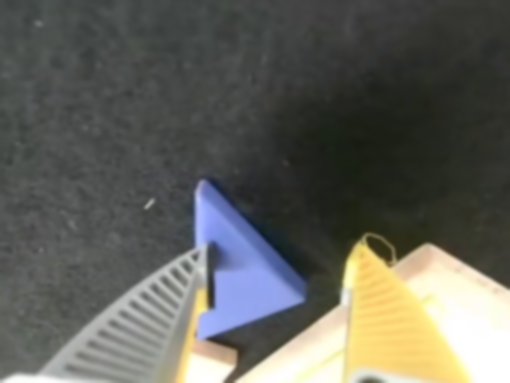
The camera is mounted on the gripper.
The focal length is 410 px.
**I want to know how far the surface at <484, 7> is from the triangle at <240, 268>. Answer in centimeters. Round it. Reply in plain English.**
Straight line: 9 cm.

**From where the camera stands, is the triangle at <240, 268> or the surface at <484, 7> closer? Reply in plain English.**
Pretty sure it's the surface at <484, 7>.

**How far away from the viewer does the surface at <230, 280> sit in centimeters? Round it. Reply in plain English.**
The depth is 14 cm.

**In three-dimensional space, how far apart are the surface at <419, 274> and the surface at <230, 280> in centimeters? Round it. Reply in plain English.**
That's roughly 6 cm.

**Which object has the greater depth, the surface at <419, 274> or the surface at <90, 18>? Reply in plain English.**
It's the surface at <419, 274>.

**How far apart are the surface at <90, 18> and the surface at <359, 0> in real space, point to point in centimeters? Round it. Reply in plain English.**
Best guess: 6 cm.

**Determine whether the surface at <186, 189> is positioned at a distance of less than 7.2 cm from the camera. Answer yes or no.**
No

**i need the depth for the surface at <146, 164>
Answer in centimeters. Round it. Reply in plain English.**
It's 12 cm away.

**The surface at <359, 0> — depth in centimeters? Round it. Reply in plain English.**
9 cm.

